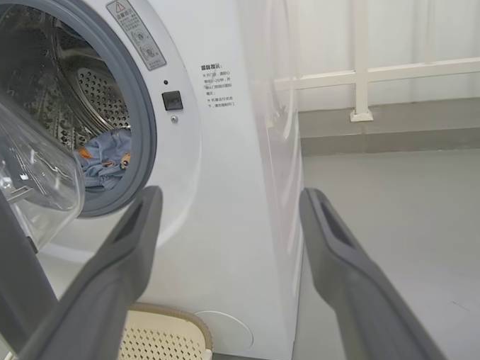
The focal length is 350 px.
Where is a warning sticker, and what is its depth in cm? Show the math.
Pixel: (122, 10)
Endpoints: (114, 0), (159, 66)
Apparent size = sqrt((159 - 114)^2 + (66 - 0)^2) = 80 px
Actual size ≈ 8.3 cm
Distance = focal length * actual size / apparent size = 350 * 8.3 / 80 = 36.3 cm
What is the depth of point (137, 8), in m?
0.368
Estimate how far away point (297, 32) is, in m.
1.210
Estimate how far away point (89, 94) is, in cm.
84.8
